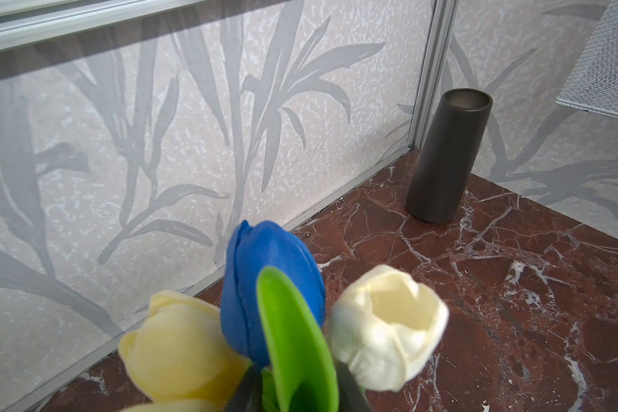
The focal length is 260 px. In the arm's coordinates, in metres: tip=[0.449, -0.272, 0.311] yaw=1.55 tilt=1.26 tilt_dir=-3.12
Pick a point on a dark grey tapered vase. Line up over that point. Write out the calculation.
Dark grey tapered vase: pixel (445, 160)
Going straight down, the gripper lands at: (295, 380)
Gap right in the picture ≈ 0.234 m
Gap up in the picture ≈ 0.351 m
Picture right, in the arm's axes = (cos(yaw), sin(yaw)) = (cos(1.55), sin(1.55)) = (0.021, 1.000)
Picture up, in the arm's axes = (-sin(yaw), cos(yaw)) = (-1.000, 0.021)
Move = gap right × picture right + gap up × picture up = 0.234 × (0.021, 1.000) + 0.351 × (-1.000, 0.021) = (-0.346, 0.241) m
Goal = tip + move = (0.449, -0.272) + (-0.346, 0.241) = (0.103, -0.031) m
Distance to move = √((-0.346)² + 0.241²) = 0.422 m
Lined up before the move (within 0.02 m)? 0.422 ≥ 0.02, so no
